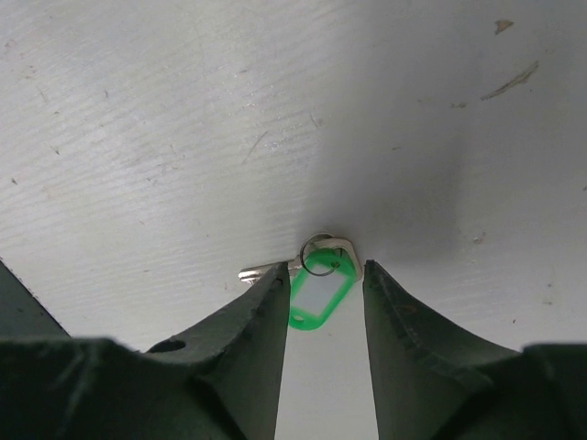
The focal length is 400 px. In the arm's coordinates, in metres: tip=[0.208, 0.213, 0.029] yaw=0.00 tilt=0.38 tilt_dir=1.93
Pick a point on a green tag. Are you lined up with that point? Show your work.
Green tag: pixel (318, 292)
Spot straight below the gripper: (328, 259)
Offset right in the picture: about -0.004 m
Offset up in the picture: about -0.019 m
Picture right, in the arm's axes = (cos(yaw), sin(yaw)) = (cos(0.00), sin(0.00)) = (1.000, 0.000)
Picture up, in the arm's axes = (-sin(yaw), cos(yaw)) = (0.000, 1.000)
Move = offset right * picture right + offset up * picture up = -0.004 * (1.000, 0.000) + (-0.019) * (0.000, 1.000) = (-0.004, -0.019) m
New position = tip + move = (0.208, 0.213) + (-0.004, -0.019) = (0.204, 0.194) m
Length of the move = sqrt((-0.004)^2 + (-0.019)^2) = 0.019 m
Lined up (within 0.02 m)? 0.019 < 0.02, so yes
